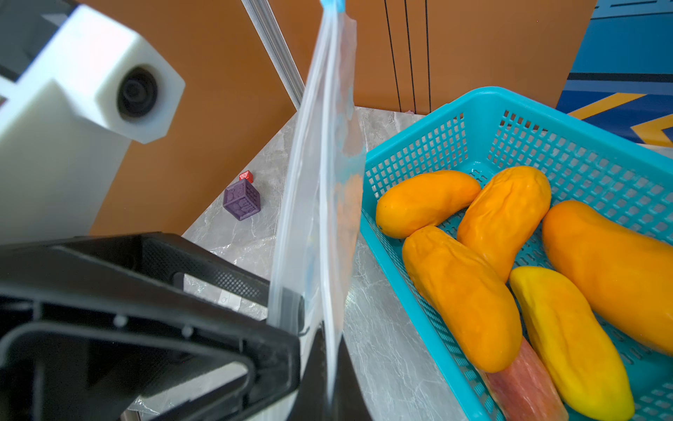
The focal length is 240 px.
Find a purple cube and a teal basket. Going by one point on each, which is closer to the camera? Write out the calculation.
Purple cube: pixel (242, 200), depth: about 49.1 cm
Teal basket: pixel (473, 109), depth: about 34.4 cm
Depths: 34.4 < 49.1
Closer: teal basket
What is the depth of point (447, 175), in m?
0.34
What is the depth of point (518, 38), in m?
0.34
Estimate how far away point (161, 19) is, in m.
0.47
